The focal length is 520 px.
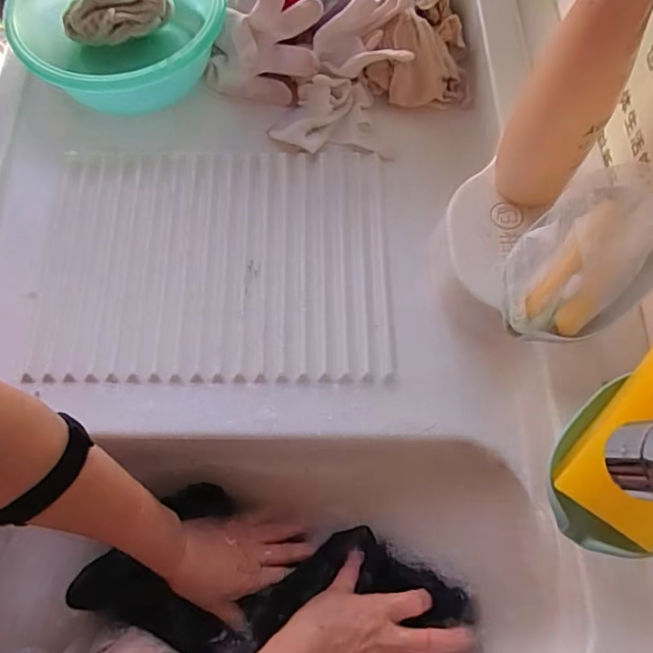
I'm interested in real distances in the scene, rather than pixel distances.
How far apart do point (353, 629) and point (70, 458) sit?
25.9cm

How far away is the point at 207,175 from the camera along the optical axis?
0.543m

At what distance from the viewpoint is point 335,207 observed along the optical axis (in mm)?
533

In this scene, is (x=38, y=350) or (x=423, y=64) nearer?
(x=38, y=350)

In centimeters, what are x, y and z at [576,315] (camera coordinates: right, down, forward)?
(16.7, -0.8, 36.1)

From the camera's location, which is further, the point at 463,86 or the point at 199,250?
the point at 463,86

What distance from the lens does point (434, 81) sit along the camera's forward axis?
563 mm

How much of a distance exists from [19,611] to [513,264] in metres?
0.527

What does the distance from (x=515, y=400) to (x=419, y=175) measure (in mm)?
247

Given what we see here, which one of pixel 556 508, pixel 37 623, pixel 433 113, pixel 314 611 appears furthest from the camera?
pixel 433 113

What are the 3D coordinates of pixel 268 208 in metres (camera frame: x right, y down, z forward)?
(-0.060, -0.120, 0.529)

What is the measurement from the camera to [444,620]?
461 mm

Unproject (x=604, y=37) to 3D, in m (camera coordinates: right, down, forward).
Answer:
(0.169, -0.177, 0.330)

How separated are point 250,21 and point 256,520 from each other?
0.517 meters

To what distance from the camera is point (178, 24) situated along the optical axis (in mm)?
631

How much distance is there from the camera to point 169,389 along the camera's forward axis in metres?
0.465

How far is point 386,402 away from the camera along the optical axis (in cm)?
46.4

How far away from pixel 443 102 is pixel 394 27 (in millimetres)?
93

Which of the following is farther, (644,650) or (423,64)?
(423,64)

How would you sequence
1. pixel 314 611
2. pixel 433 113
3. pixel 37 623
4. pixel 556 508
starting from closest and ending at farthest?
1. pixel 556 508
2. pixel 314 611
3. pixel 37 623
4. pixel 433 113

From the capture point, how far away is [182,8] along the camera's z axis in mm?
619

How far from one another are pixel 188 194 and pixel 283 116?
0.151 m

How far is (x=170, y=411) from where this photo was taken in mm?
457
